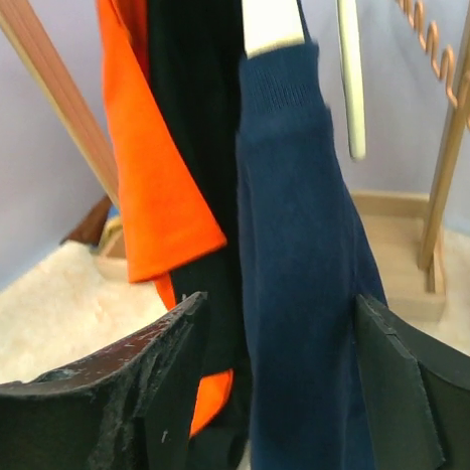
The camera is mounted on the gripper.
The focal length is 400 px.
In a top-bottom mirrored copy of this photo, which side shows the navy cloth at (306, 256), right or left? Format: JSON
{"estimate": "right"}
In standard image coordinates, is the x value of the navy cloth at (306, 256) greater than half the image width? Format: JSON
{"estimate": "yes"}
